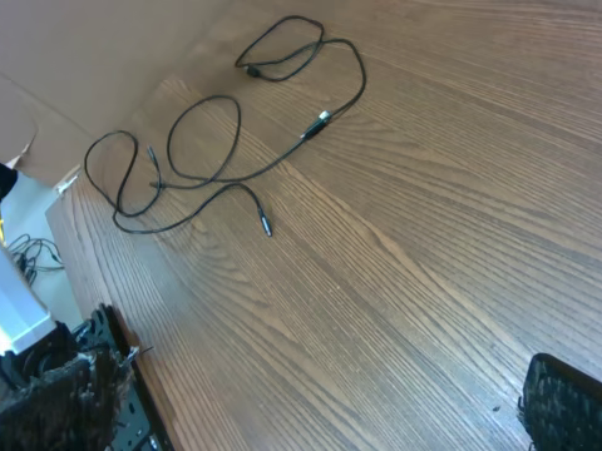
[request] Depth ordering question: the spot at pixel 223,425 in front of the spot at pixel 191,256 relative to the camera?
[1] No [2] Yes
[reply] 2
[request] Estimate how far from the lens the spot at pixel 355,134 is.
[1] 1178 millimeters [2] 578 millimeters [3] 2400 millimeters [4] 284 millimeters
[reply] 2
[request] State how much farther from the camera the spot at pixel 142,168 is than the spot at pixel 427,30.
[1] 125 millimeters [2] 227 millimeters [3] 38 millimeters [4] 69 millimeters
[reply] 2
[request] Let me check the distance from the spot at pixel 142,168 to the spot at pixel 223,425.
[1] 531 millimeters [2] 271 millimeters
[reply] 1
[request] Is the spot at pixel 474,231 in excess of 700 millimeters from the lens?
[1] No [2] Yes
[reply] 1
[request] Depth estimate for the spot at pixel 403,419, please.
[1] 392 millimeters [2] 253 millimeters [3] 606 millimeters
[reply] 1
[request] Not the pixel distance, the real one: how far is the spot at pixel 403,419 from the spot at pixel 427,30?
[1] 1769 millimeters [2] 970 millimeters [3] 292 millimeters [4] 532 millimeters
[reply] 4
